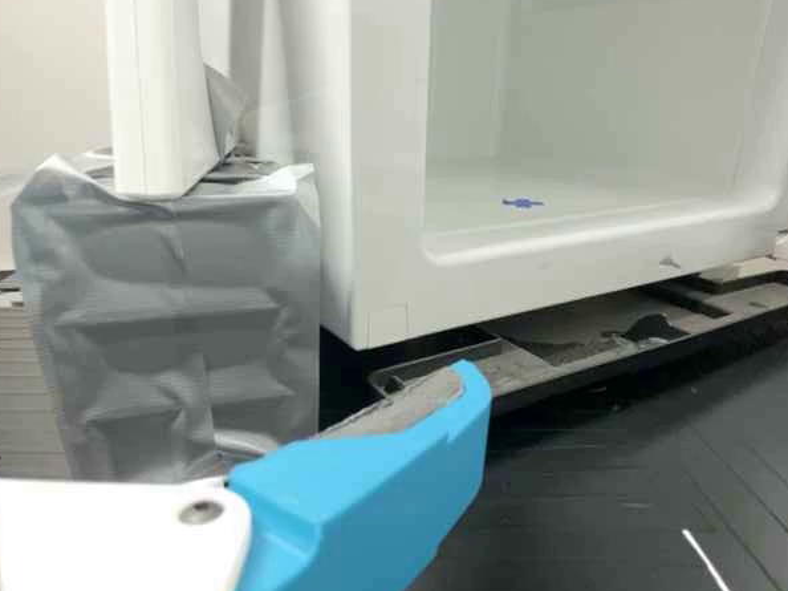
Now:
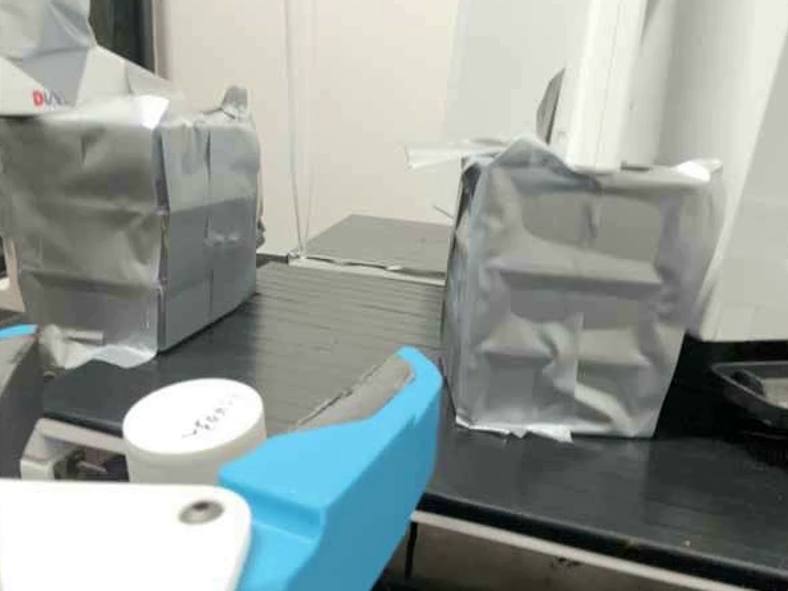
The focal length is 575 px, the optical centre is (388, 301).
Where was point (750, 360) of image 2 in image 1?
[412, 359]
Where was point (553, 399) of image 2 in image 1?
[196, 451]
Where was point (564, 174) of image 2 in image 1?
[117, 204]
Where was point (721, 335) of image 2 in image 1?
[374, 341]
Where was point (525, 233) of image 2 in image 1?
[96, 278]
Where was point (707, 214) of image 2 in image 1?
[302, 227]
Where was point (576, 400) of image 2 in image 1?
[221, 447]
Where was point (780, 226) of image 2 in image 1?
[406, 220]
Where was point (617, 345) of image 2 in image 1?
[251, 380]
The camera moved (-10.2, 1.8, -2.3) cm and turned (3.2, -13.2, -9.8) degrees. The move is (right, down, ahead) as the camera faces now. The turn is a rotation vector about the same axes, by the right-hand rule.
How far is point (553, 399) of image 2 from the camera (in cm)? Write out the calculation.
Same point in image 1: (196, 451)
Lens distortion: small
Without the rotation = (196, 451) rotated by (-3.2, 13.2, 9.8) degrees = (309, 454)
Shift in x = 309 - 553 = -244 px
Pixels from centre = 309 - 388 = -79 px
Depth = (focal length × move right - pixels from centre × move ahead) / shift = (575 × (-10.2) - (-79) × (-2.3)) / (-244) = (-5865 - 181.7) / (-244) = -6046.7 / (-244) = 24.8 cm
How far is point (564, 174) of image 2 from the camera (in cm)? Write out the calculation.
Same point in image 1: (117, 204)
Lens distortion: small
Without the rotation = (117, 204) rotated by (-3.2, 13.2, 9.8) degrees = (282, 212)
Shift in x = 282 - 564 = -282 px
Pixels from centre = 282 - 388 = -106 px
Depth = (focal length × move right - pixels from centre × move ahead) / shift = (575 × (-10.2) - (-106) × (-2.3)) / (-282) = (-5865 - 243.8) / (-282) = -6108.8 / (-282) = 21.7 cm
